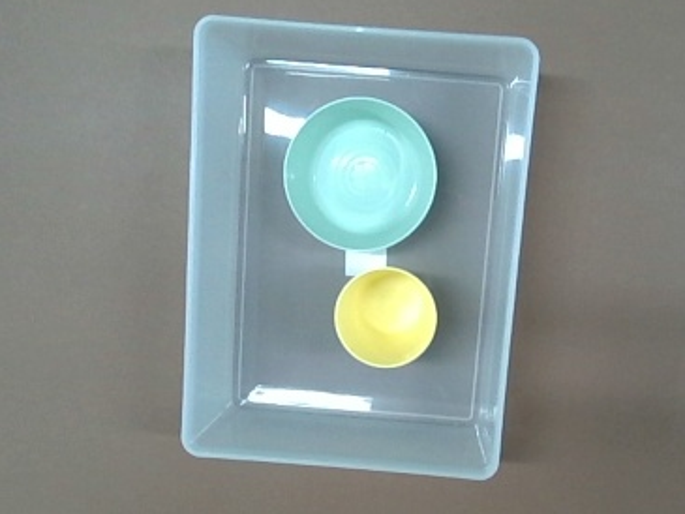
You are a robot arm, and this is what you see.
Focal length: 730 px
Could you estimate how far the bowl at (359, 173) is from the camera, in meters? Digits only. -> 0.627
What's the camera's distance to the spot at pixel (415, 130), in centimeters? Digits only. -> 59.1
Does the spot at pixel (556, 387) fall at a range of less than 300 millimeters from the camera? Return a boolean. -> False
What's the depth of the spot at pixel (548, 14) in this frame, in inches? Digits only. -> 23.6
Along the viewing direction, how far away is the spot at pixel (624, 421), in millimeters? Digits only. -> 614
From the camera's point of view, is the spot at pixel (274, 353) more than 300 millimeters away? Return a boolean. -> True
